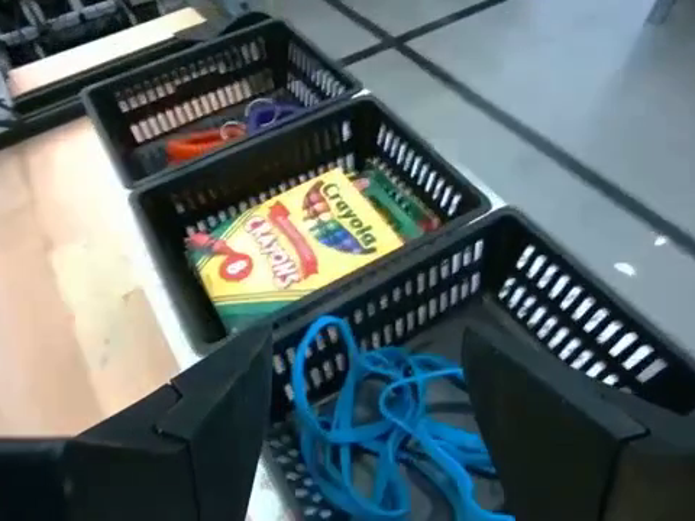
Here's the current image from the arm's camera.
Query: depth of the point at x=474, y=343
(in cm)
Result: about 10.1 cm
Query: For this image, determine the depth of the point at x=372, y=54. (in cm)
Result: about 218.0 cm
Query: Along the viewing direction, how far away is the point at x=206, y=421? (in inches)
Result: about 2.5 in
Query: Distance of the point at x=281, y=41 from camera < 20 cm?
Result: no
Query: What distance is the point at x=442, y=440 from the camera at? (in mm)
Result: about 204 mm
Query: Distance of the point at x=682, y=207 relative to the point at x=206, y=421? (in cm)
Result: about 187.5 cm
